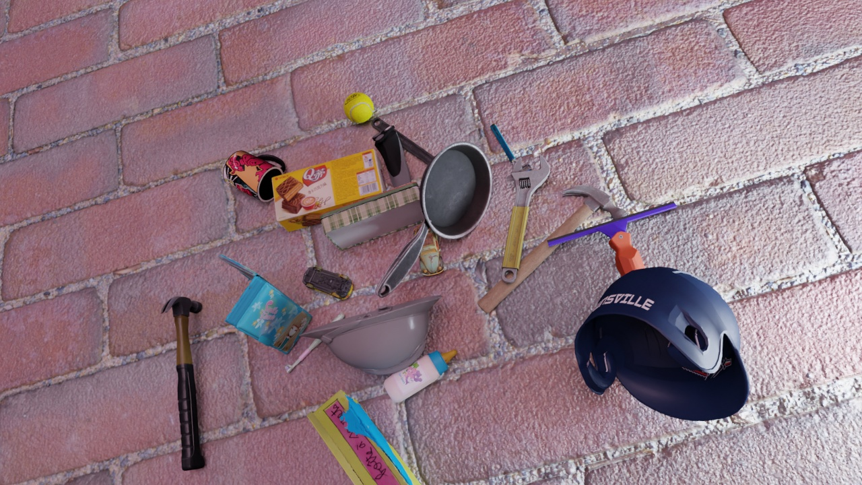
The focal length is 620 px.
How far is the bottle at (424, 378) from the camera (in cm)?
112.7
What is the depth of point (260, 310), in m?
1.091
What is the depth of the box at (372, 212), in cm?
122.7
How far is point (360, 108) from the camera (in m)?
1.330
